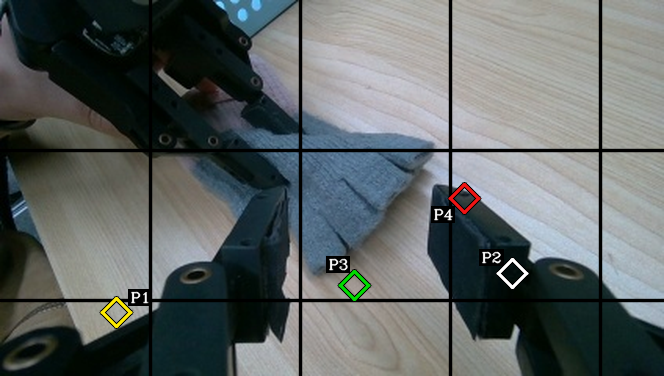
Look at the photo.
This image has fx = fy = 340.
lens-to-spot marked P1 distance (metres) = 0.195
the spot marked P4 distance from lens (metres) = 0.091
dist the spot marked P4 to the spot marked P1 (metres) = 0.202
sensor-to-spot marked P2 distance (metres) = 0.070
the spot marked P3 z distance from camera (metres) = 0.173
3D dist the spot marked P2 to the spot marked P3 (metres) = 0.111
